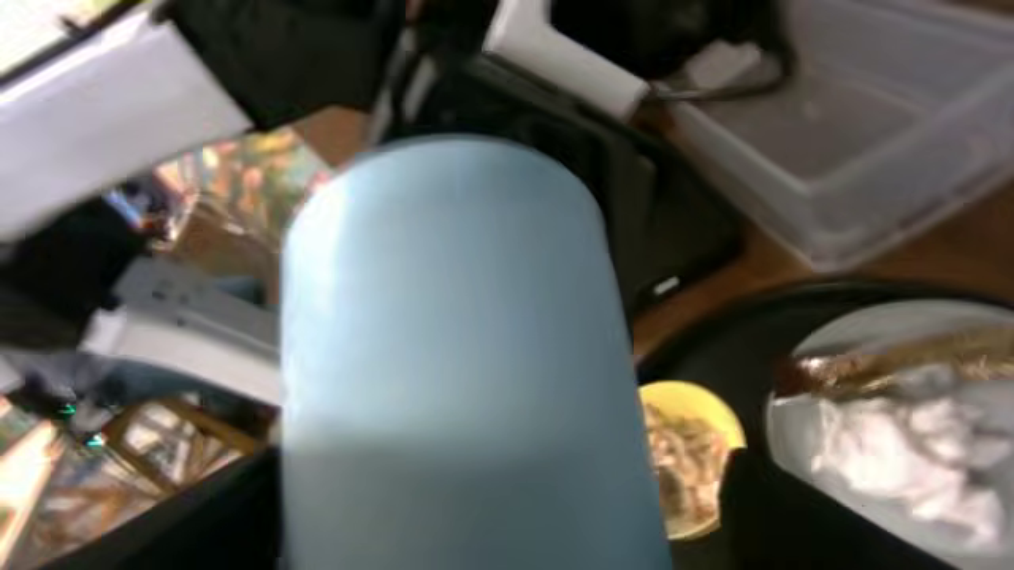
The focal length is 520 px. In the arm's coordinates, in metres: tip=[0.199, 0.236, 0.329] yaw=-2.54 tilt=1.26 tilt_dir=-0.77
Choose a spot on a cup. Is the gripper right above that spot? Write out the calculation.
Cup: pixel (461, 364)
Going straight down, the gripper lands at: (501, 472)
Error right in the image ≈ 0.011 m (measured parallel to the ground, though from here the point appears left of the landing spot)
Error up in the image ≈ 0.003 m
Image right, in the arm's axes = (cos(yaw), sin(yaw)) = (cos(-2.54), sin(-2.54)) = (-0.824, -0.566)
Image up, in the arm's axes = (-sin(yaw), cos(yaw)) = (0.566, -0.824)
Move = error right × image right + error up × image up = 0.011 × (-0.824, -0.566) + 0.003 × (0.566, -0.824) = (-0.007, -0.009) m
Goal = tip + move = (0.199, 0.236) + (-0.007, -0.009) = (0.192, 0.227) m
Distance to move = √((-0.007)² + (-0.009)²) = 0.011 m
Lined up (within 0.02 m)? 0.011 < 0.02, so yes
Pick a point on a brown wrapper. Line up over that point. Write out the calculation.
Brown wrapper: pixel (888, 368)
Going straight down, the gripper lands at: (501, 472)
Error right in the image ≈ 0.119 m
Error up in the image ≈ 0.167 m
Image right, in the arm's axes = (cos(yaw), sin(yaw)) = (cos(-2.54), sin(-2.54)) = (-0.824, -0.566)
Image up, in the arm's axes = (-sin(yaw), cos(yaw)) = (0.566, -0.824)
Move = error right × image right + error up × image up = 0.119 × (-0.824, -0.566) + 0.167 × (0.566, -0.824) = (-0.004, -0.205) m
Goal = tip + move = (0.199, 0.236) + (-0.004, -0.205) = (0.195, 0.031) m
Distance to move = √((-0.004)² + (-0.205)²) = 0.205 m
Lined up already (within 0.02 m)? 0.205 ≥ 0.02, so no
